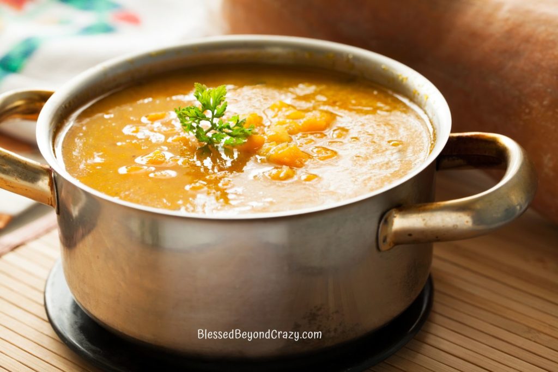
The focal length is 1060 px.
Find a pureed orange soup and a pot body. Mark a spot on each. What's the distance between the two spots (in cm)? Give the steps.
Pureed orange soup: at (272, 163), depth ≈ 46.5 cm
Pot body: at (241, 254), depth ≈ 40.0 cm
Offset across the image ≈ 3.7 cm
Depth offset = 46.5 − 40.0 = 6.5 cm
Total distance = √(offset across the image² + depth offset²) = √(3.7² + 6.5²) = 7.5 cm
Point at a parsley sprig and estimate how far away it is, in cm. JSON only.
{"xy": [212, 118], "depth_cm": 47.9}
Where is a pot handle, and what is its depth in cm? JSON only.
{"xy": [469, 207], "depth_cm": 40.8}
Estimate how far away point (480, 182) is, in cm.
59.5
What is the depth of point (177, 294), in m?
0.412
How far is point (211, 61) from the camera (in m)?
0.563
